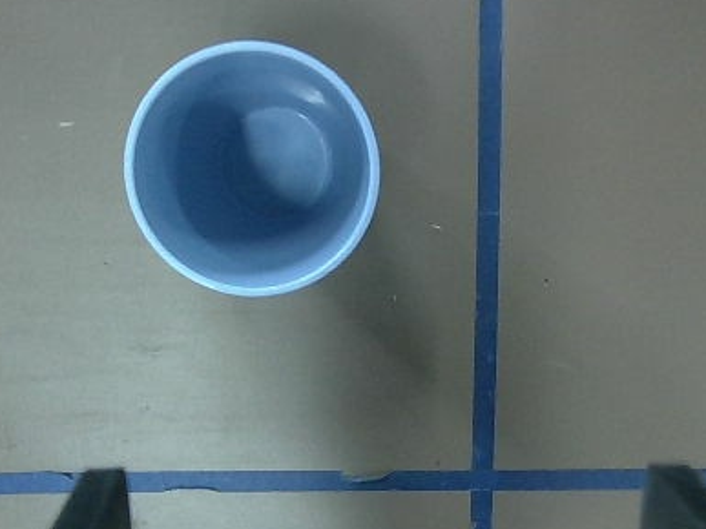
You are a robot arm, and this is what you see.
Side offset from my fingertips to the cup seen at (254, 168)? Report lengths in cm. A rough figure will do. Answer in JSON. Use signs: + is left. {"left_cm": 5}
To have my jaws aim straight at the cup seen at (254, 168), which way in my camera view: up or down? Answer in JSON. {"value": "up"}
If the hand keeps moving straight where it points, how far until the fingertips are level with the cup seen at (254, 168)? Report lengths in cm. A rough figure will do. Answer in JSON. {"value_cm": 22}
